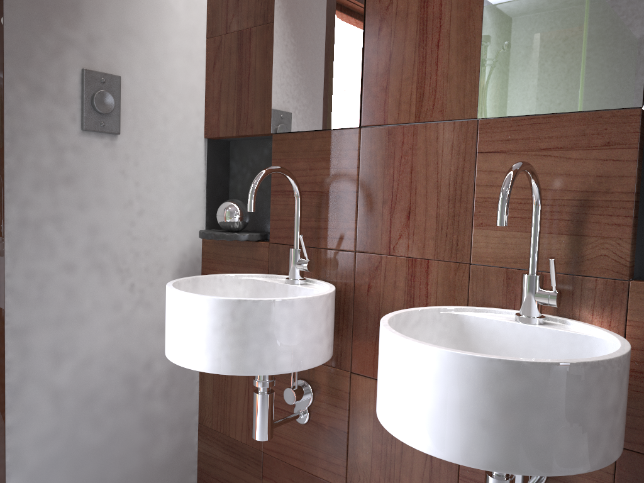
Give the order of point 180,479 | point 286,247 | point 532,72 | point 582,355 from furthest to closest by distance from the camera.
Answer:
point 180,479 → point 286,247 → point 532,72 → point 582,355

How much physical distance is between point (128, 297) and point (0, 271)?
36cm

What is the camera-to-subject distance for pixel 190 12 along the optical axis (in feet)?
5.72

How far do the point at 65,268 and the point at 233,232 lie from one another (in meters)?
0.48

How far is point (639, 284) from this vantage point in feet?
3.37

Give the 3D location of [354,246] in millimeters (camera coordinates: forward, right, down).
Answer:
(1442, 84, 14)

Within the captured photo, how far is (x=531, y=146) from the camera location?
1.14 meters

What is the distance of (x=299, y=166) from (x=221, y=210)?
30cm

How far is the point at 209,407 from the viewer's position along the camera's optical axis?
6.06 feet

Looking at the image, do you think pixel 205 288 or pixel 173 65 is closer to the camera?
pixel 205 288

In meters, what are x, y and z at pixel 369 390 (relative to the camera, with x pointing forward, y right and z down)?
(1.43, 0.12, 0.38)

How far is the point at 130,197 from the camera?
5.35 ft

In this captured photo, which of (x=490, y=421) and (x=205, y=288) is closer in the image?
(x=490, y=421)

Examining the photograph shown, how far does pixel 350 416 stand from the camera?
4.81ft

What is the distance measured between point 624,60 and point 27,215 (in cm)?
139

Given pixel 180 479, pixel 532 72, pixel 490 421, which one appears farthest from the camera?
pixel 180 479

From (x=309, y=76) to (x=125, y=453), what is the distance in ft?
4.05

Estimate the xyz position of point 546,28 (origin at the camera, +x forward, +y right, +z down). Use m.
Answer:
(1.11, 0.45, -0.42)

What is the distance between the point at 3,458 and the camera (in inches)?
55.6

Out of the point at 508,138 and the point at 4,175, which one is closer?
the point at 508,138

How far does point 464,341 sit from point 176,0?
132 centimetres

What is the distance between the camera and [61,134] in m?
1.47

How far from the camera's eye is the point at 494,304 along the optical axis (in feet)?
3.96
